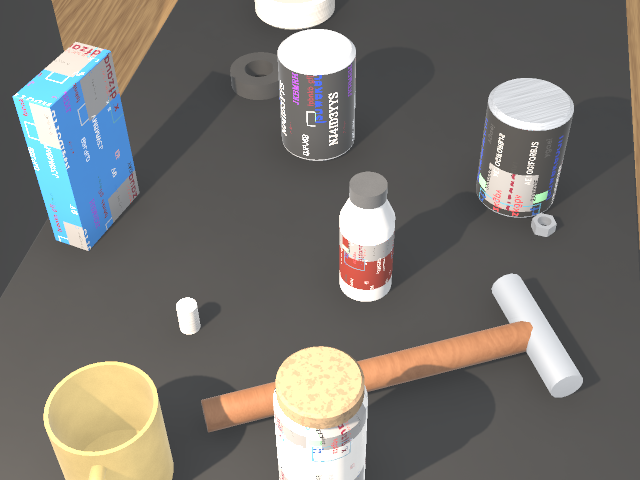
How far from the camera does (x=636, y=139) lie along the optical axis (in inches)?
81.68

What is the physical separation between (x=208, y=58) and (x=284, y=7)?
0.351ft

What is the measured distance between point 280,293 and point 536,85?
29.2 cm

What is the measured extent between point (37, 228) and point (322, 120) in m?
0.915

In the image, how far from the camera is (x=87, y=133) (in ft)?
2.561

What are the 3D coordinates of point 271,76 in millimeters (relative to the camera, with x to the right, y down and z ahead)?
(-52, -175, 993)

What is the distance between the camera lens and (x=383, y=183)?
726 millimetres

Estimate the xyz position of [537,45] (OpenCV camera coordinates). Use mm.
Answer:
(250, -223, 1063)

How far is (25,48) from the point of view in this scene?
1.512 meters

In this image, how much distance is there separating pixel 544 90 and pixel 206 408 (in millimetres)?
403

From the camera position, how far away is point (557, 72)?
1024 millimetres

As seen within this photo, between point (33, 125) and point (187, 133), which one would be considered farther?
point (187, 133)

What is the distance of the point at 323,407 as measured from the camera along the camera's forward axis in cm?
56.8

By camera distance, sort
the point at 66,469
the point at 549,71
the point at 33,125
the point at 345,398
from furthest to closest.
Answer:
the point at 549,71 → the point at 33,125 → the point at 66,469 → the point at 345,398

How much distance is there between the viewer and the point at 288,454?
60.4 cm

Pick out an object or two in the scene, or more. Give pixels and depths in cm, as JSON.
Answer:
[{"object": "jar", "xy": [320, 416], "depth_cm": 56.4}, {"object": "nut", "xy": [544, 221], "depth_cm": 85.0}]

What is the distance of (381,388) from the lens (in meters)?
0.725

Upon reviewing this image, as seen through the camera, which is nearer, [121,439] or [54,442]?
[54,442]
